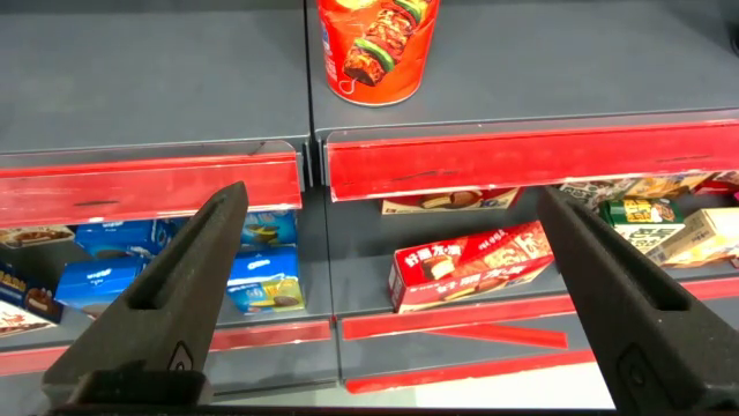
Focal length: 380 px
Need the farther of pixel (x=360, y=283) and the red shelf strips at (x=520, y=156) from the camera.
Pixel (x=360, y=283) is further away.
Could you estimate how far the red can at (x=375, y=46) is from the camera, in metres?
Close to 0.218 m.
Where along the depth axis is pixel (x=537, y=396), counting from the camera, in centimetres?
About 93.2 cm from the camera.
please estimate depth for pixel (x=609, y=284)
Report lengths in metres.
Around 0.086 m.
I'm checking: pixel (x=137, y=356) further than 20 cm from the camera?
No
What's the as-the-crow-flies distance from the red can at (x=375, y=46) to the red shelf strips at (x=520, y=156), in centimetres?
12.2 cm
